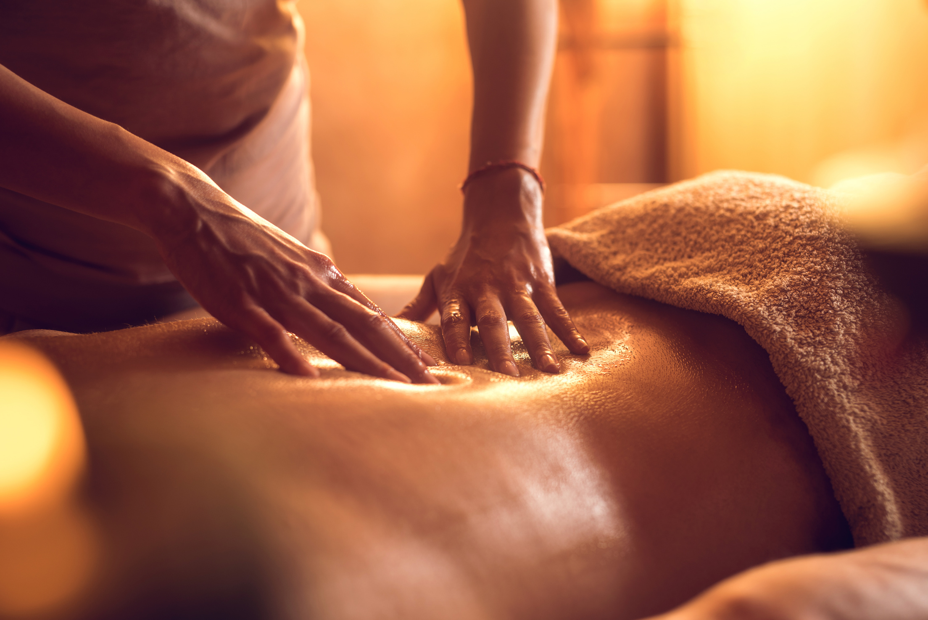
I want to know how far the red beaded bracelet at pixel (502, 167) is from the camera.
0.620 meters

